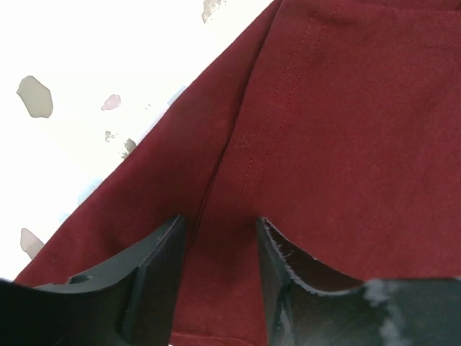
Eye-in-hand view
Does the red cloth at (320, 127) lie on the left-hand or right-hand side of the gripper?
right

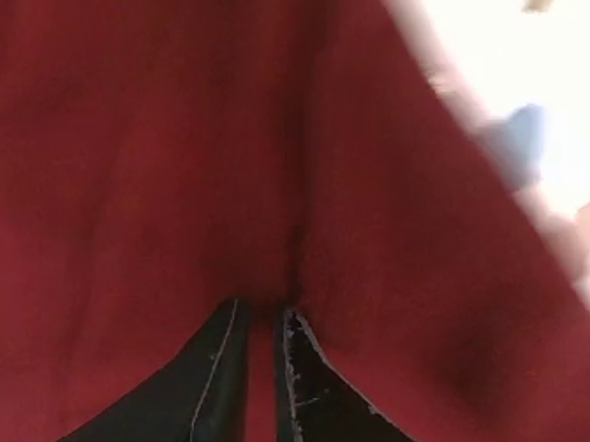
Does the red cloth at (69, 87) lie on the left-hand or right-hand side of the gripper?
left

